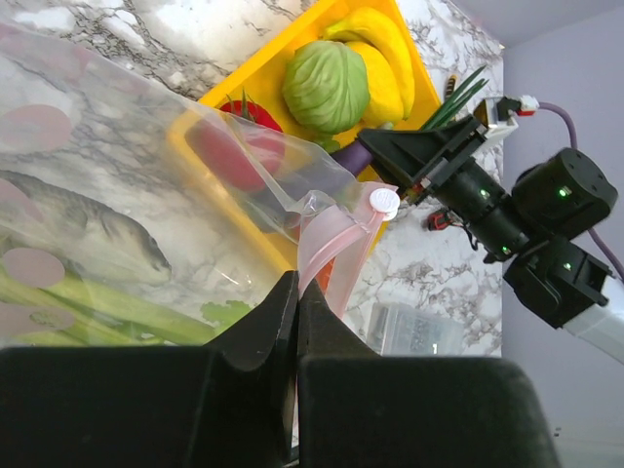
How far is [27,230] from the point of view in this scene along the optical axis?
0.997 feet

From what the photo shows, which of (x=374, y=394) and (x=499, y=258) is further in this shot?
(x=499, y=258)

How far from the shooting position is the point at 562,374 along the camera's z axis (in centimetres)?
79.9

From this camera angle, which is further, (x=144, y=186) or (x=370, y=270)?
(x=370, y=270)

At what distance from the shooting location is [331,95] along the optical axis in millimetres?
391

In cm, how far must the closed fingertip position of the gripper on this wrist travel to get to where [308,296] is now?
3.2

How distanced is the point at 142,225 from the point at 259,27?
0.835 ft

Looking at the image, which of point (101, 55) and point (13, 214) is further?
point (101, 55)

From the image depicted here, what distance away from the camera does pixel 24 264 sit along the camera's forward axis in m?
0.300

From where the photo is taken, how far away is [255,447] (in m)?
0.064

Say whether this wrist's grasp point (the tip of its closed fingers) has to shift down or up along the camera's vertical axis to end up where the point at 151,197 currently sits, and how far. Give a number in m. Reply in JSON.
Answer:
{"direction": "up", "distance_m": 0.059}

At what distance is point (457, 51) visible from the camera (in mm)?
730

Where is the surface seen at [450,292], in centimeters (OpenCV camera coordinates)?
(25.3, 9.9, 70.6)

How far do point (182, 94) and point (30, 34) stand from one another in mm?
119

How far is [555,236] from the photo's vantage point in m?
0.376

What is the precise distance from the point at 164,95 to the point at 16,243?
6.98 inches

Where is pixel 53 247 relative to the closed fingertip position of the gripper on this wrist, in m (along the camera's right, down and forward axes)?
(-0.212, -0.012, 0.166)

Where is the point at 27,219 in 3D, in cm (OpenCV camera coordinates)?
(-23.1, -1.5, 30.4)

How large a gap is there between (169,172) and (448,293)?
0.536 meters

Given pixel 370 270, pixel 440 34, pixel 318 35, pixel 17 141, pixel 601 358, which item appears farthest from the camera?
pixel 601 358

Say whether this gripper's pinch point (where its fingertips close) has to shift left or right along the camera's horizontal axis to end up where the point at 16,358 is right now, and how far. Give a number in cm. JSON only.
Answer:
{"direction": "left", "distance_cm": 2.0}

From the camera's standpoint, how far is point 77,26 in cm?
30.7

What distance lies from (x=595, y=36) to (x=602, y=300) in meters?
0.691

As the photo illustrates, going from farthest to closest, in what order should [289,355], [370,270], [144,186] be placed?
[370,270], [144,186], [289,355]

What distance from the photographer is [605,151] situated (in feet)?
2.458

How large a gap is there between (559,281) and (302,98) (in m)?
0.314

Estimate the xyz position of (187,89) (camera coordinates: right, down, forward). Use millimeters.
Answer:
(-123, -145, 369)
